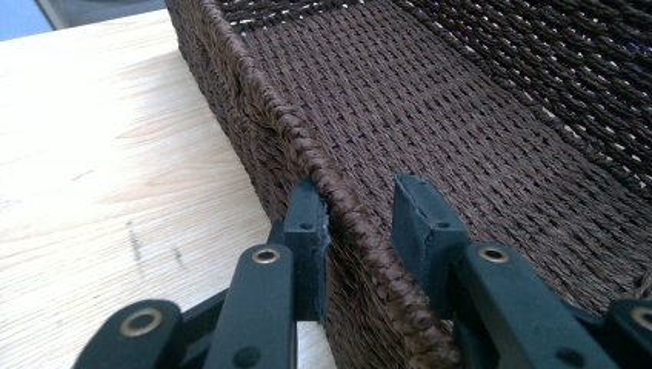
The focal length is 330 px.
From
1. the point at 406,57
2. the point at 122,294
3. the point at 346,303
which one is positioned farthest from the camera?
the point at 406,57

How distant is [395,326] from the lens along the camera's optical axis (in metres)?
0.07

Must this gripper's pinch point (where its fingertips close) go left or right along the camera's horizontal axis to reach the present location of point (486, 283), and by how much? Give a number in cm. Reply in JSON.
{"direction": "right", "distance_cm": 2.0}

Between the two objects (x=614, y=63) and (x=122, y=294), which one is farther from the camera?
(x=614, y=63)

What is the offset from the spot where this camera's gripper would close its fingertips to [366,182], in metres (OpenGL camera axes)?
(0.018, 0.009, -0.112)

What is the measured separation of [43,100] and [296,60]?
21.2cm

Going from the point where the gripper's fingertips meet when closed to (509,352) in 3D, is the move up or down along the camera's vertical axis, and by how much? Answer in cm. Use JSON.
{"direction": "down", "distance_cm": 1.9}

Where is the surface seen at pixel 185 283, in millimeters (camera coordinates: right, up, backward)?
(-81, -57, -190)

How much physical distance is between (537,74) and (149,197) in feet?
1.01

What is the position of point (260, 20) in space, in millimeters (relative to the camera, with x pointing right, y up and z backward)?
(-64, 161, -325)

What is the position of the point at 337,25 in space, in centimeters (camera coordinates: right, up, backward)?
(1.1, 16.0, -33.4)

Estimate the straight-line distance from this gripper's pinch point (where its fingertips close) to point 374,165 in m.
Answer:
0.12

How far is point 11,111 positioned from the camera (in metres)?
0.27

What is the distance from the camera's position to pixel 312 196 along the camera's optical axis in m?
0.09

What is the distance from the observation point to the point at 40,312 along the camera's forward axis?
0.18 meters

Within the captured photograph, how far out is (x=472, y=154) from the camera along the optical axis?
242 millimetres

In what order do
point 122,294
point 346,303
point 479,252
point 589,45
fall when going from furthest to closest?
point 589,45
point 122,294
point 346,303
point 479,252

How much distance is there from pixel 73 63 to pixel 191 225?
22.3 centimetres

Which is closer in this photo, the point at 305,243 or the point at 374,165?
the point at 305,243

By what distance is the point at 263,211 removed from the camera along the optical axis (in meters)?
0.22

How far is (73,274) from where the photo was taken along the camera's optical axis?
7.47 inches

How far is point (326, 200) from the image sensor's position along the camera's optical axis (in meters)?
0.09

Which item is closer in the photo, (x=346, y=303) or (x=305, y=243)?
(x=305, y=243)

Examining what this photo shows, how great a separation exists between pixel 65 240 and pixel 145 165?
0.07m

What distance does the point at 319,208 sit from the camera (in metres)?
0.09

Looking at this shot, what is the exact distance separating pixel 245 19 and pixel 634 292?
35.7 cm

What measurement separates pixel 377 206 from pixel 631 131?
0.18m
